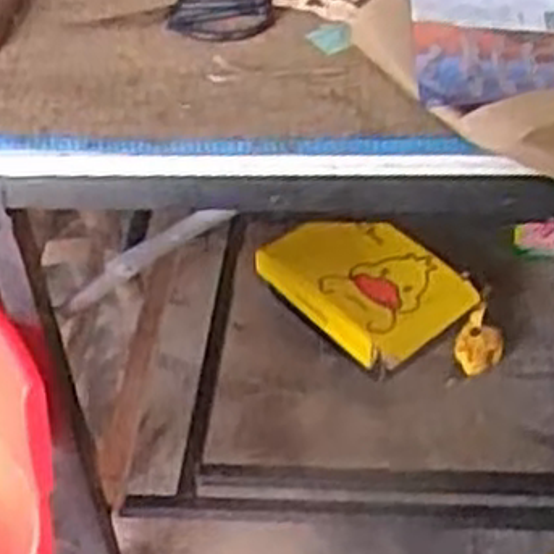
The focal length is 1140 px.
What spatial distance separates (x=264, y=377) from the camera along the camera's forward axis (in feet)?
5.358

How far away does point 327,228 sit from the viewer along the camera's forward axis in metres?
1.644

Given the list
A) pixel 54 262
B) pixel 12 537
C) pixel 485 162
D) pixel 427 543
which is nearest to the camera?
pixel 485 162

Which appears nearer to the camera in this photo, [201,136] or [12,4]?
[201,136]

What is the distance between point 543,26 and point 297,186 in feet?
0.795

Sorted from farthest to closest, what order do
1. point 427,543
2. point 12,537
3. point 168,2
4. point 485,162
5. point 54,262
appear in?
1. point 54,262
2. point 427,543
3. point 12,537
4. point 168,2
5. point 485,162

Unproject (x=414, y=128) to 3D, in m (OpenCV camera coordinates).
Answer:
(0.102, -0.111, 0.853)

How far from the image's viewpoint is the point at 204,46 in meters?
0.973

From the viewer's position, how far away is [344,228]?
1.641 meters

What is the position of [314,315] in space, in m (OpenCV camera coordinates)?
(0.052, 0.054, 1.602)

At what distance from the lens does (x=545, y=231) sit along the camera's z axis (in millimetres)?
1713

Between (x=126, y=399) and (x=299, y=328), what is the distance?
0.866ft

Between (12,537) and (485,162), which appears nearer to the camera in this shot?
(485,162)

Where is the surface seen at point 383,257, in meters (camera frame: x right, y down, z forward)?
(0.153, -0.028, 1.639)

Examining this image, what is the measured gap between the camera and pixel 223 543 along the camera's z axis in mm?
1400

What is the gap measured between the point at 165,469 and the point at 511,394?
473mm

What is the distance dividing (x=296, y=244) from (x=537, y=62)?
31.33 inches

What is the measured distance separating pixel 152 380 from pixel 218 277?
0.246m

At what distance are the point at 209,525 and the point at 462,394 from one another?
1.301 feet

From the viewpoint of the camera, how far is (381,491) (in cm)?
128.4

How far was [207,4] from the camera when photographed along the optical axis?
1021mm

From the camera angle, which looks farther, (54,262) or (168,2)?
(54,262)

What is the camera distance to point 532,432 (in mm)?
1491
